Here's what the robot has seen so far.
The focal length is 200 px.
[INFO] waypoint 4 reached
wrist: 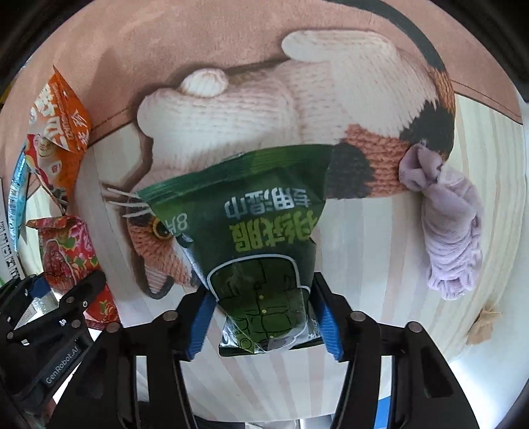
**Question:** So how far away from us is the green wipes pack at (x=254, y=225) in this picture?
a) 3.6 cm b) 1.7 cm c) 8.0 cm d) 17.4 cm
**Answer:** c

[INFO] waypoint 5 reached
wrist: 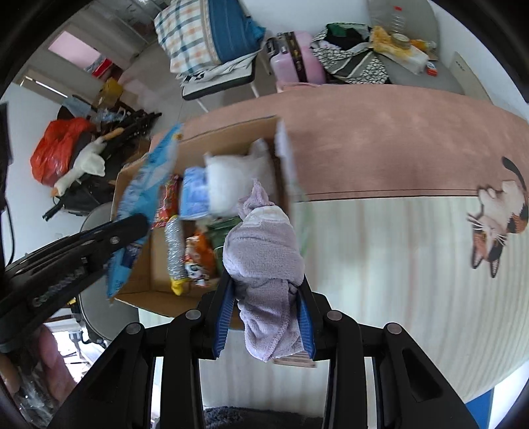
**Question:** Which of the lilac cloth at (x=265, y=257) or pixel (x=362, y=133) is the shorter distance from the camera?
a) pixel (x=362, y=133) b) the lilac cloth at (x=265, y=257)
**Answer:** b

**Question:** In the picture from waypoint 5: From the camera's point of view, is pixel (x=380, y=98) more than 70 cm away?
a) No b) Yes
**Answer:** a

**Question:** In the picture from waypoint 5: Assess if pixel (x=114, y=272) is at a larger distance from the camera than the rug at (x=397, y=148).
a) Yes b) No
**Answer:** b

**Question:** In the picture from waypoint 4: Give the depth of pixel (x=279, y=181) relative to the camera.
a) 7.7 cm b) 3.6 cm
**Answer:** a

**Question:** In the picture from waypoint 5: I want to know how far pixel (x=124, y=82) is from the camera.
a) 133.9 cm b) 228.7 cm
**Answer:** b

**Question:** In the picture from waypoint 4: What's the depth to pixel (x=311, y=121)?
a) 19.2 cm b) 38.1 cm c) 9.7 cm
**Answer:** c

